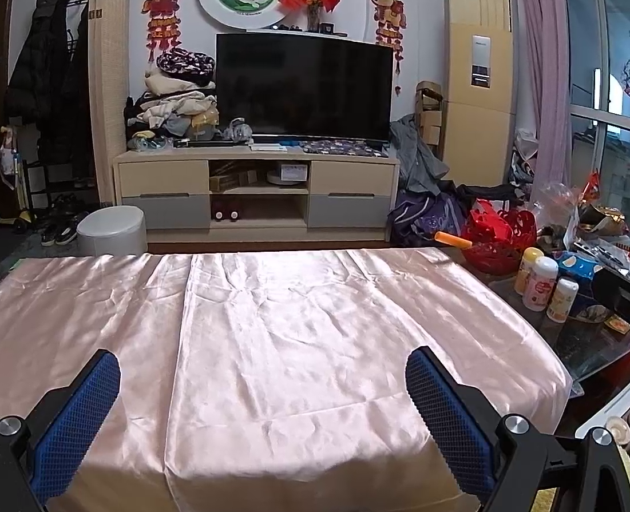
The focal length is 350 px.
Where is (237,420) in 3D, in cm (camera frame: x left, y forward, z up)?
(8.4, 36.6, -18.9)

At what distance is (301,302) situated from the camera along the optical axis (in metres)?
0.618

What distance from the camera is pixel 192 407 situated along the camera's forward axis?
0.370m

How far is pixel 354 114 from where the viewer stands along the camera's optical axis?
2.065 m

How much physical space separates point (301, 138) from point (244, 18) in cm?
86.9

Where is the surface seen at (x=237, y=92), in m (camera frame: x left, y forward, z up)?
(0.425, 1.838, 0.945)

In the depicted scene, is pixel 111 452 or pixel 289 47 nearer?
pixel 111 452

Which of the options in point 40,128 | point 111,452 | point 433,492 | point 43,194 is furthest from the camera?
point 43,194

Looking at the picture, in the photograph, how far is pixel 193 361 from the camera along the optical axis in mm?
446

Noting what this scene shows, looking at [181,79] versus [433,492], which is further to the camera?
[181,79]

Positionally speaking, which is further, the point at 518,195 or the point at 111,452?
the point at 518,195

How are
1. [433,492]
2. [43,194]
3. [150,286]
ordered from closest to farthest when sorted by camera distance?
[433,492], [150,286], [43,194]

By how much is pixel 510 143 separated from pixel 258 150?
61.11 inches

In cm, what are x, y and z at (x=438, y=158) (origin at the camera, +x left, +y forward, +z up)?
(-79.0, 207.4, 60.7)

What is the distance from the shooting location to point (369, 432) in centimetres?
36.8

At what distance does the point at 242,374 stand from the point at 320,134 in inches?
73.05

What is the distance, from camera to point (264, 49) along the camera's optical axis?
1.795 metres

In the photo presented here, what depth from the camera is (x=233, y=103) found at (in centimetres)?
185.2

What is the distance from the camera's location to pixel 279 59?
6.035 ft

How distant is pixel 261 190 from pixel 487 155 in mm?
1405

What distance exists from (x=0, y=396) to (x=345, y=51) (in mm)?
2256

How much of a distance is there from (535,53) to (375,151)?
1378 mm

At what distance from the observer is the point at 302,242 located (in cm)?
188.6
